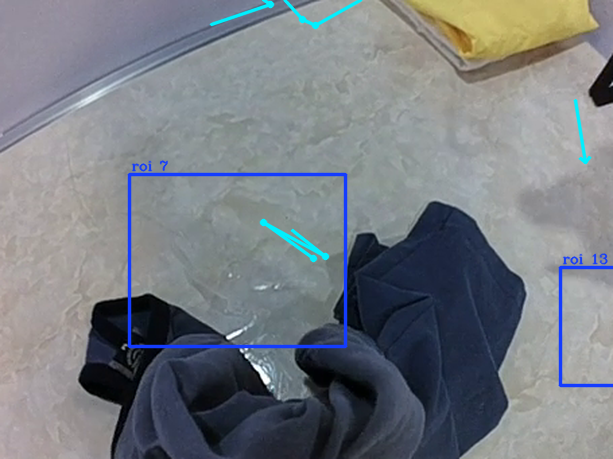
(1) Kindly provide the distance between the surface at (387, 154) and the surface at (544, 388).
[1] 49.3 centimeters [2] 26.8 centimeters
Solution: [2] 26.8 centimeters
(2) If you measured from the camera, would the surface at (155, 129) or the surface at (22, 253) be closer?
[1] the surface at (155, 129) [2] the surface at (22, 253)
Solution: [2] the surface at (22, 253)
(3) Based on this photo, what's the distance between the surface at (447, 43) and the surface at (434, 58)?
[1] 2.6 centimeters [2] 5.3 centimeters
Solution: [1] 2.6 centimeters
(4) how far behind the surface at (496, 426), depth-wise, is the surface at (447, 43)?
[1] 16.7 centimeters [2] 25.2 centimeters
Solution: [1] 16.7 centimeters
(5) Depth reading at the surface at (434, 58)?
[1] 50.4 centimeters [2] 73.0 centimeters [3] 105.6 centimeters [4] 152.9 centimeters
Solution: [1] 50.4 centimeters
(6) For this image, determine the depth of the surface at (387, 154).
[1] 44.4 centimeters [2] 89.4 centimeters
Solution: [1] 44.4 centimeters
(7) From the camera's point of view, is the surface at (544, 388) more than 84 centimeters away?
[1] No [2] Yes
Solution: [1] No
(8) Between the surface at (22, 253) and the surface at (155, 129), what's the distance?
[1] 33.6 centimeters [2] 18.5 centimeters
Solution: [2] 18.5 centimeters
